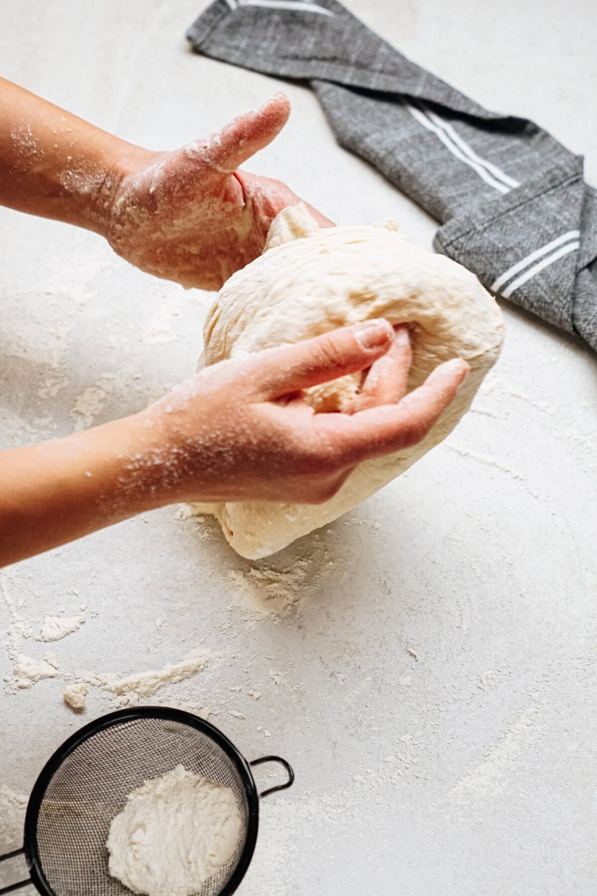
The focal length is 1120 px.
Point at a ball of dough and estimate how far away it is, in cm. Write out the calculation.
Location: (332, 300)
Endpoints: (244, 555), (399, 233)
Size in the image = sqrt((399 - 244)^2 + (555 - 233)^2) = 357 px
True size ≈ 18.5 cm
Depth = focal length * true size / size in the image = 1120 * 18.5 / 357 = 58.0 cm
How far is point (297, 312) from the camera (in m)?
0.563
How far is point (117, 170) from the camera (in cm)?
67.3
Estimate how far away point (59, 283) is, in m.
0.786
